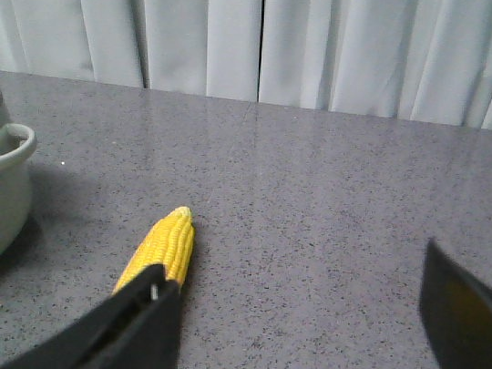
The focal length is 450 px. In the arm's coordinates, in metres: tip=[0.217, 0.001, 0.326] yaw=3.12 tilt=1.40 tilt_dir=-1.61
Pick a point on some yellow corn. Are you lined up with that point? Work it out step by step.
Yellow corn: pixel (167, 245)
Spot straight below the gripper: below the picture
Offset right in the picture ≈ -0.099 m
Offset up in the picture ≈ 0.219 m
Picture right, in the arm's axes = (cos(yaw), sin(yaw)) = (cos(3.12), sin(3.12)) = (-1.000, 0.022)
Picture up, in the arm's axes = (-sin(yaw), cos(yaw)) = (-0.022, -1.000)
Move = offset right · picture right + offset up · picture up = -0.099 · (-1.000, 0.022) + 0.219 · (-0.022, -1.000) = (0.094, -0.221) m
Goal = tip + move = (0.217, 0.001) + (0.094, -0.221) = (0.311, -0.220) m
Length of the move = √(0.094² + (-0.221)²) = 0.240 m
Lined up (within 0.02 m)? 0.240 ≥ 0.02, so no
